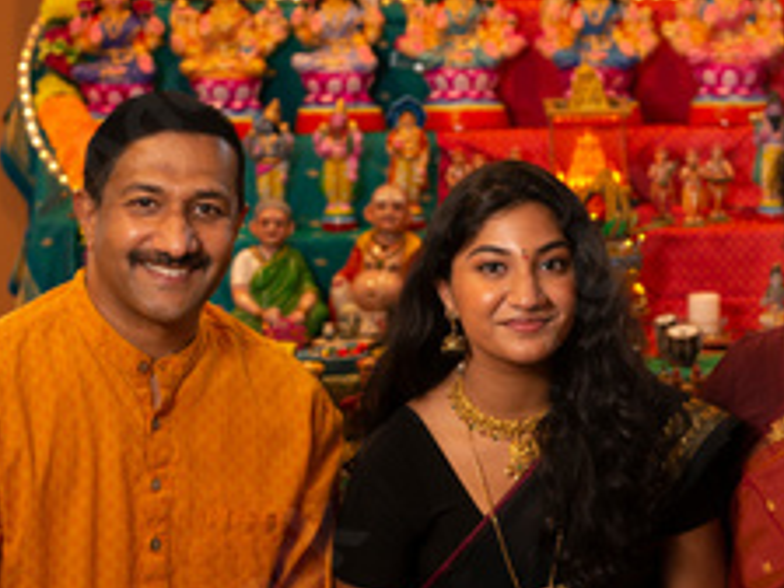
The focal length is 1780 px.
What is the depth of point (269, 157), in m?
4.82
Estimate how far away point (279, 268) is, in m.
4.48
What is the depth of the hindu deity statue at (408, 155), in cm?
480.9
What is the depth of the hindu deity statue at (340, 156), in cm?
484.0
